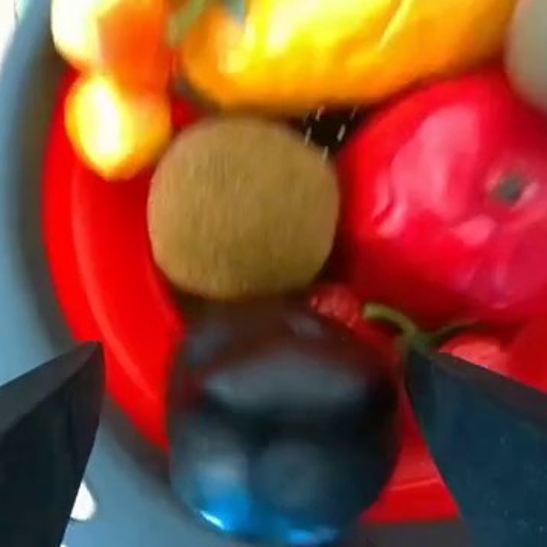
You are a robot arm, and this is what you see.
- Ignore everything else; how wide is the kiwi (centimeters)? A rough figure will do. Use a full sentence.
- The real width of the kiwi is roughly 5 cm.
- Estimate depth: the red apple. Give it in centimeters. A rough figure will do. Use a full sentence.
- The z-distance from the camera to the red apple is 12 cm.
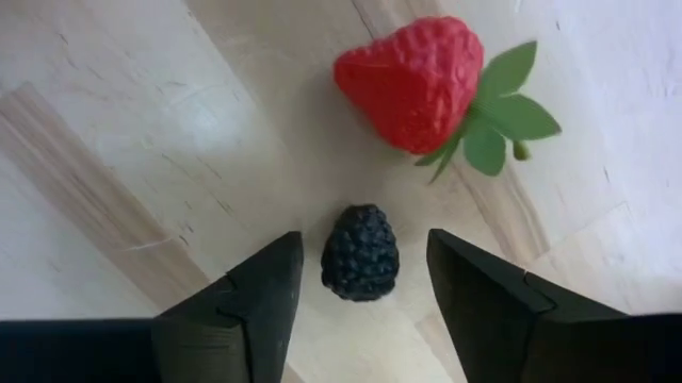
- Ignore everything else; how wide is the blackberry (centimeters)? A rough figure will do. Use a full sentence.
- The real width of the blackberry is roughly 2 cm.
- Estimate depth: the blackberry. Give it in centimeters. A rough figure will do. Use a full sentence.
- The z-distance from the camera to the blackberry is 10 cm.
